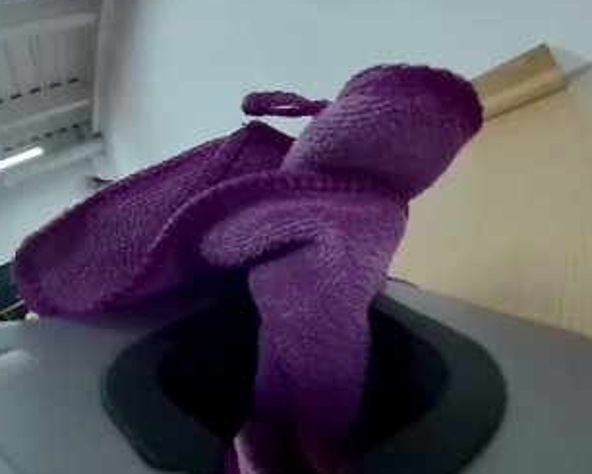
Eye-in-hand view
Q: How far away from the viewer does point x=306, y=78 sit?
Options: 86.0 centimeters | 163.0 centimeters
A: 86.0 centimeters
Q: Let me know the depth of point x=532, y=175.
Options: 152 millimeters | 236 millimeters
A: 236 millimeters
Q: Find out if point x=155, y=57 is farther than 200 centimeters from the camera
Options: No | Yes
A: No
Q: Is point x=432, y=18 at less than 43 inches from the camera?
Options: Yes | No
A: Yes
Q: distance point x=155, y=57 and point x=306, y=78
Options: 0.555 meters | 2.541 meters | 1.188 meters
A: 1.188 meters
